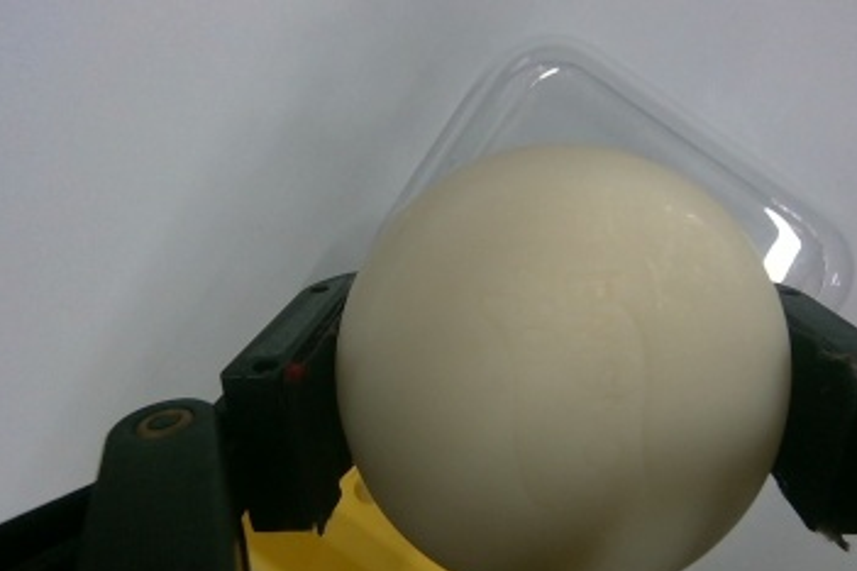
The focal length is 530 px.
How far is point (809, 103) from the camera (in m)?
0.178
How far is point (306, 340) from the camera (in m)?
0.077
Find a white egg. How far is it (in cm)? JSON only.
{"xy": [565, 355], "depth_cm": 6.9}
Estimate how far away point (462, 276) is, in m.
0.071
